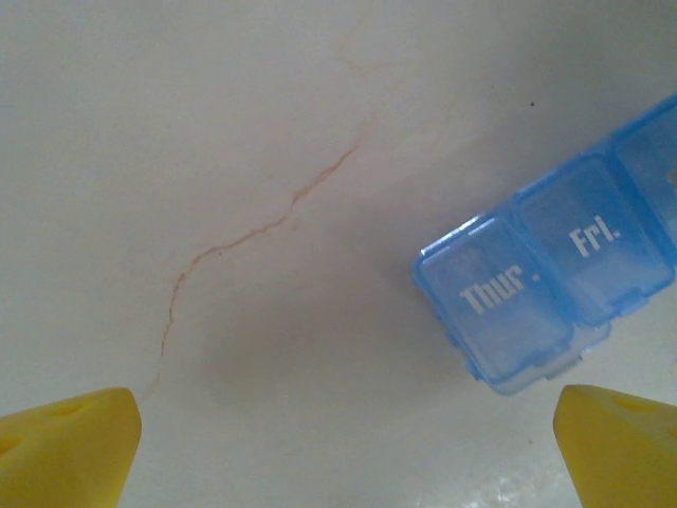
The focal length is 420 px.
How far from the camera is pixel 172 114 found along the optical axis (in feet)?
0.431

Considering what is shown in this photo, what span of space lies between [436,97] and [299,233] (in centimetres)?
5.8

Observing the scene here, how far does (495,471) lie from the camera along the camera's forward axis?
127 millimetres

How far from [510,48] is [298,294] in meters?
0.098

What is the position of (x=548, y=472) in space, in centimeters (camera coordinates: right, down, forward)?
(6.4, 6.7, 12.6)

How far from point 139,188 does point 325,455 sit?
10.4cm

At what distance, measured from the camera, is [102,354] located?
13.5cm

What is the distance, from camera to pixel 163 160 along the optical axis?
0.433 feet

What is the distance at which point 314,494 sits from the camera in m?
0.131

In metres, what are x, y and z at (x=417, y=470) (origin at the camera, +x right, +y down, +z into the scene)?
(0.024, 0.068, 0.129)

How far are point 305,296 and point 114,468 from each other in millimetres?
65

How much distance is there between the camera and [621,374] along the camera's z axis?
124 millimetres

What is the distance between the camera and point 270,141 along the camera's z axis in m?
0.129

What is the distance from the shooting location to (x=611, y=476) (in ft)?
0.250

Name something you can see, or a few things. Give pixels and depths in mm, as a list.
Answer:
- containers (550, 280): 103 mm
